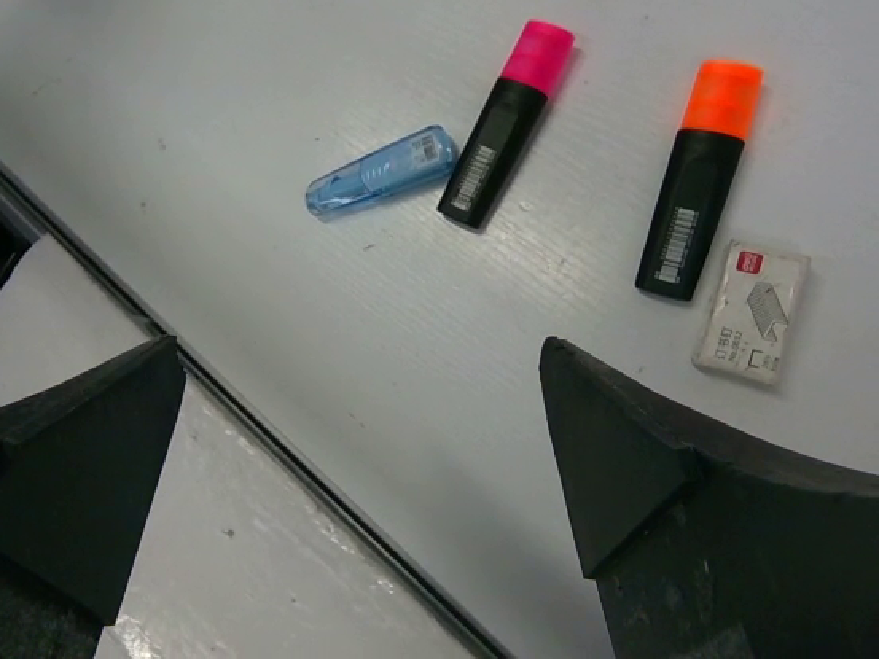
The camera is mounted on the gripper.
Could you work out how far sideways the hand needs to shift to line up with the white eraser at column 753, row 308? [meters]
right by 0.153 m
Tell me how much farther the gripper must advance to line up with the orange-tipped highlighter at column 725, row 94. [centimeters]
14.9 cm
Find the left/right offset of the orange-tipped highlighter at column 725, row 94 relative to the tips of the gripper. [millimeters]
right by 152 mm
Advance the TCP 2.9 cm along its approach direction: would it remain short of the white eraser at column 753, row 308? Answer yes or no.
yes
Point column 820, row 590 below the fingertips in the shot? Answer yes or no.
yes
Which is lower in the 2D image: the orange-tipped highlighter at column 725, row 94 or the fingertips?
the fingertips
